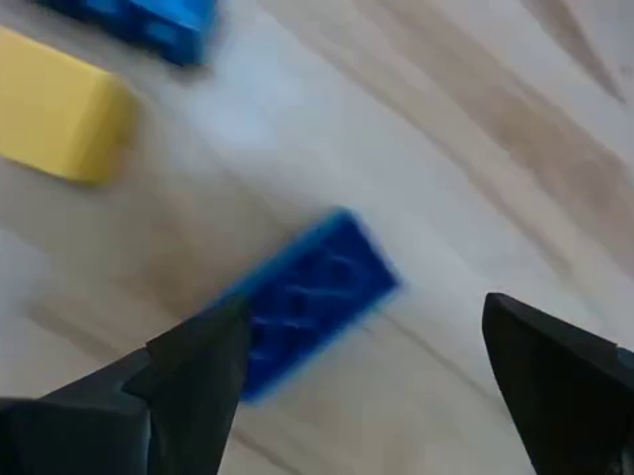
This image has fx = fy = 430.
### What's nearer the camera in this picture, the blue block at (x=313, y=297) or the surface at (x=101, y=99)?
That's the surface at (x=101, y=99).

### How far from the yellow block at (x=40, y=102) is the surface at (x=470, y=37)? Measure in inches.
The distance is about 5.5 in.

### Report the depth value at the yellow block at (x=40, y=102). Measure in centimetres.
Around 10.8 cm.

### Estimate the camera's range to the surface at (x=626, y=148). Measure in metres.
I'd say 0.173 m.

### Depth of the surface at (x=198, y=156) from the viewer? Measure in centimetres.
About 14.4 cm from the camera.

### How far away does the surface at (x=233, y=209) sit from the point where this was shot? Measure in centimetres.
That's 14.8 cm.

